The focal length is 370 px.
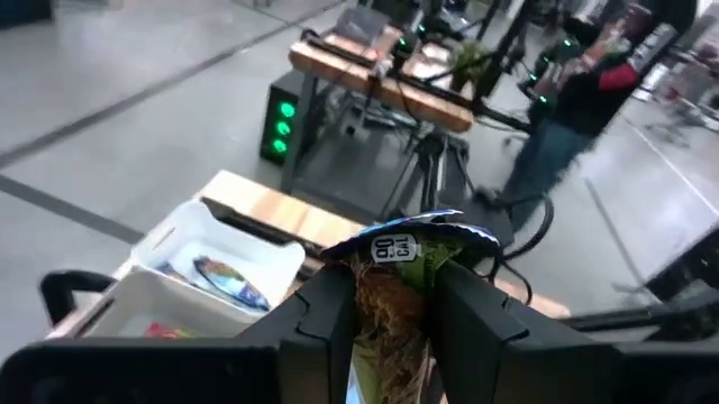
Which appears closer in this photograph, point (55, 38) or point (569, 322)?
point (569, 322)

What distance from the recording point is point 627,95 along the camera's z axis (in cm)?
152.6

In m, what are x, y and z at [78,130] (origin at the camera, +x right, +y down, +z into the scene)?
(-1.516, -0.398, 1.918)

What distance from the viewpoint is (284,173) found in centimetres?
178.5

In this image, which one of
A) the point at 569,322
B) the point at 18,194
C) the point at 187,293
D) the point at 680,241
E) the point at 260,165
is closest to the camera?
the point at 187,293

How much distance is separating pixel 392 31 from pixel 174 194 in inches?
54.13

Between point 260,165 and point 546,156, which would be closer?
point 546,156

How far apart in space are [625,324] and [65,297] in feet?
2.49

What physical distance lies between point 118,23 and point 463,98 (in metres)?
3.10

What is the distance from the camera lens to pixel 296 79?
2044 millimetres

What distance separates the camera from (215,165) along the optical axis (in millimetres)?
2049

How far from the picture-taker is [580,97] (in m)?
1.57

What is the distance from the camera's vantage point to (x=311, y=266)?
63.0 centimetres

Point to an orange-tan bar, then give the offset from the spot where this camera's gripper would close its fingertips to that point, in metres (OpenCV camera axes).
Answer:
[392, 294], offset (-0.003, 0.003, -0.020)

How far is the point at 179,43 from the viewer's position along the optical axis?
308.4 cm

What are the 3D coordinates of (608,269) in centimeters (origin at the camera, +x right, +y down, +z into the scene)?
(165.5, 43.5, 242.3)

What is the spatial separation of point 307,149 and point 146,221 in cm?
83.4

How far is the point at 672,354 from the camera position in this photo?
0.114 ft
